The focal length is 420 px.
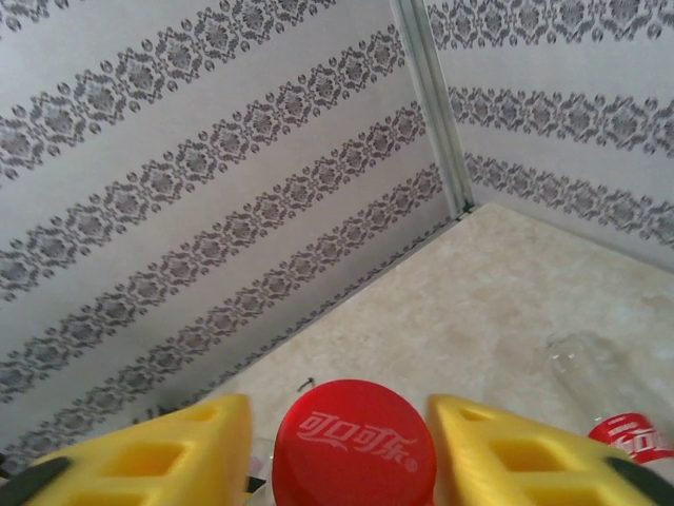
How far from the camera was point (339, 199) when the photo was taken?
30.33 inches

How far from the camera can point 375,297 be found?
2.457ft

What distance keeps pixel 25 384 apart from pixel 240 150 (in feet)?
1.63

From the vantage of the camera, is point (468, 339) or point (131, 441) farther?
point (468, 339)

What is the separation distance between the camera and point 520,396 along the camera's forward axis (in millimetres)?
507

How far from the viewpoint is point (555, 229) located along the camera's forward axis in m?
0.70

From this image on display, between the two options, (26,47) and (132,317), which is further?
(132,317)

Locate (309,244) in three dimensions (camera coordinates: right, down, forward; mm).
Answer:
(-53, -25, 778)

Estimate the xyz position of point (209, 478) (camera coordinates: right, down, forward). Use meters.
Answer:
(-0.020, 0.034, 0.063)

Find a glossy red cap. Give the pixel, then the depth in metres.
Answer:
(353, 441), 0.079 metres

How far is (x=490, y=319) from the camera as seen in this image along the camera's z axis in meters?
0.61

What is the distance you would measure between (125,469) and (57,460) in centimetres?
1.0

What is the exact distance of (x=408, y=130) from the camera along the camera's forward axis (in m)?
0.78

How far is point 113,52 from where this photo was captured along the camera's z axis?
0.53m

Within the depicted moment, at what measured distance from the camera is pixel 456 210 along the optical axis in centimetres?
89.8

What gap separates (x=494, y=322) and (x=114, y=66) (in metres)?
0.63

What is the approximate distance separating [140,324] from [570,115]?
2.384ft
